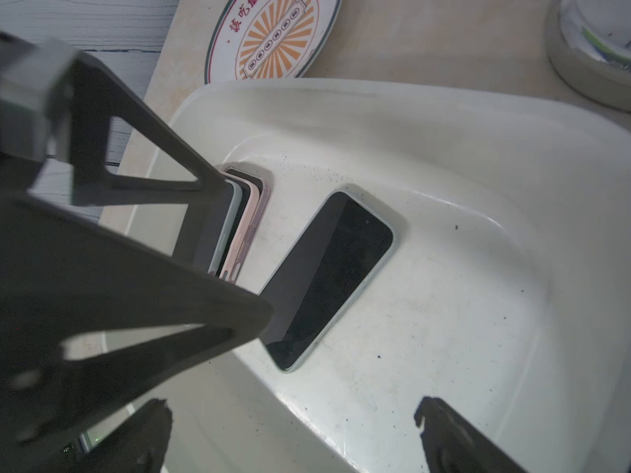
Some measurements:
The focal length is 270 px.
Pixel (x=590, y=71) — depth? Around 17.9 cm
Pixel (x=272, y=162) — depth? Around 28.8 cm
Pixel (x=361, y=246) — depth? Around 22.2 cm
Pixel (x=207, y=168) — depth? Around 14.3 cm
